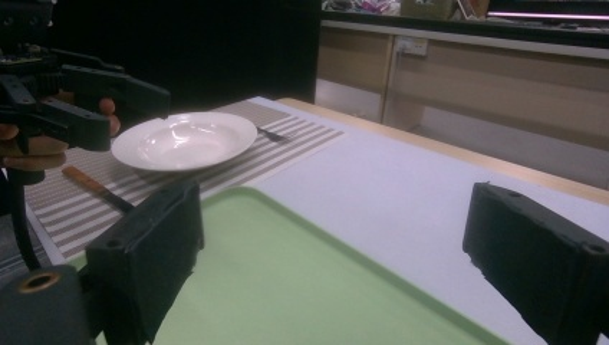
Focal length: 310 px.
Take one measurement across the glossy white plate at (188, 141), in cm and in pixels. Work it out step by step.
Physical span ≈ 20.8 cm
Edge pixels: (112, 151), (256, 133)
Span in the image = √((256 - 112)² + (151 - 133)²) = 145 px
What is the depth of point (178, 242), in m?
0.071
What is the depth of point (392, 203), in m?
0.407
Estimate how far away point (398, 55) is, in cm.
119.2
